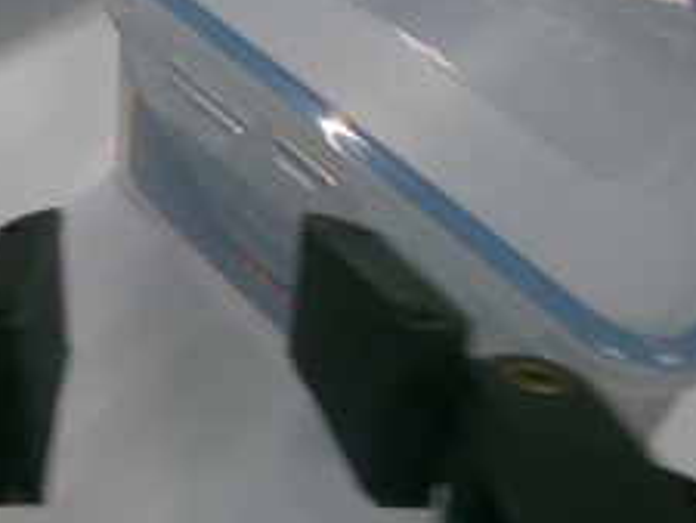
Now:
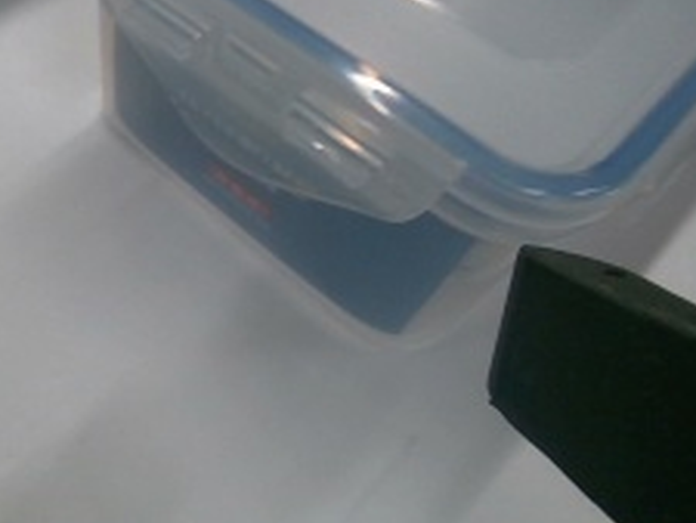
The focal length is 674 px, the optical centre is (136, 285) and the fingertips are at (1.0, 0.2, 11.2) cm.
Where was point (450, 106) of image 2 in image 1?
[525, 240]
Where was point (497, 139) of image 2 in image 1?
[579, 283]
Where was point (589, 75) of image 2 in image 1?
[682, 208]
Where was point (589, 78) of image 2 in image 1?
[682, 212]
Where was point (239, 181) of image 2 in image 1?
[267, 275]
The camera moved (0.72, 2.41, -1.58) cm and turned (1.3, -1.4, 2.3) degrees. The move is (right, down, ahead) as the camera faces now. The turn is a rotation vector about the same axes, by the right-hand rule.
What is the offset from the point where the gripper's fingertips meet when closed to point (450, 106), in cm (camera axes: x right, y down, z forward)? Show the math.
Same point in image 1: (525, 240)
Lens distortion: small
Without the rotation = (525, 240) rotated by (-1.3, 1.4, -2.3) degrees = (545, 239)
Parallax in y = 239 - 106 = 133 px
Pixels from centre = 239 - 285 = -46 px
Depth = (focal length * move down - pixels from centre * move ahead) / parallax = (674 * 2.41 - (-46) * (-1.58)) / 133 = (1624.34 - 72.68) / 133 = 1551.66 / 133 = 11.7 cm
Right of the camera = (x - centre x) * depth / focal length = (450 - 136) * 11.7 / 674 = 5.5 cm
Down from the camera = (y - centre y) * depth / focal length = (106 - 285) * 11.7 / 674 = -3.1 cm
Offset = (right, down, depth) - fingertips = (5.5, -3.1, 11.7) - (1.0, 0.2, 11.2) = (4.5, -3.3, 0.5) cm
Between the fingers? no
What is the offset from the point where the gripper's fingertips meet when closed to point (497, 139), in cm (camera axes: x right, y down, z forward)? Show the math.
Same point in image 1: (579, 283)
Lens distortion: small
Without the rotation = (579, 283) rotated by (-1.3, 1.4, -2.3) degrees = (603, 280)
Parallax in y = 280 - 139 = 141 px
Pixels from centre = 280 - 285 = -5 px
Depth = (focal length * move down - pixels from centre * move ahead) / parallax = (674 * 2.41 - (-5) * (-1.58)) / 141 = (1624.34 - 7.9) / 141 = 1616.44 / 141 = 11.5 cm
Right of the camera = (x - centre x) * depth / focal length = (497 - 136) * 11.5 / 674 = 6.2 cm
Down from the camera = (y - centre y) * depth / focal length = (139 - 285) * 11.5 / 674 = -2.5 cm
Offset = (right, down, depth) - fingertips = (6.2, -2.5, 11.5) - (1.0, 0.2, 11.2) = (5.2, -2.7, 0.3) cm
Between the fingers? no
